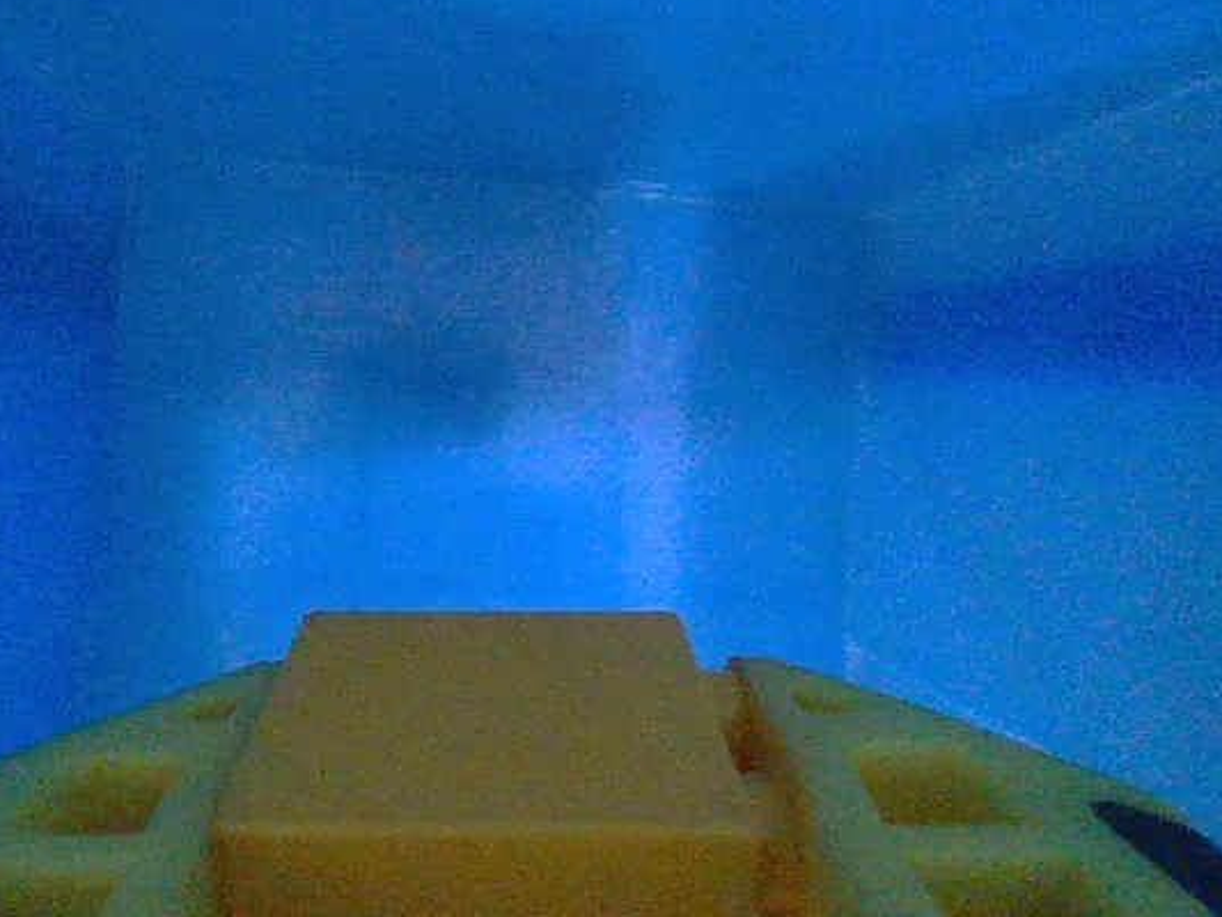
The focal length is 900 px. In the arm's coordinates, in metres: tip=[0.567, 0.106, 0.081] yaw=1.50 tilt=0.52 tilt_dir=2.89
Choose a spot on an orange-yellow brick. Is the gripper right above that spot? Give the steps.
Orange-yellow brick: at (482, 766)
Where the gripper would land: (509, 709)
Gap right in the image ~ -0.005 m
Gap up in the image ~ 0.006 m (as if seen from straight overhead; perspective puts the point's pixel below the landing spot)
Image right, in the arm's axes = (cos(yaw), sin(yaw)) = (cos(1.50), sin(1.50)) = (0.071, 0.997)
Image up, in the arm's axes = (-sin(yaw), cos(yaw)) = (-0.997, 0.071)
Move = gap right * image right + gap up * image up = -0.005 * (0.071, 0.997) + 0.006 * (-0.997, 0.071) = (-0.006, -0.005) m
Goal = tip + move = (0.567, 0.106) + (-0.006, -0.005) = (0.561, 0.101) m
Distance to move = sqrt((-0.006)**2 + (-0.005)**2) = 0.008 m
Lined up (within 0.02 m)? 0.008 < 0.02, so yes
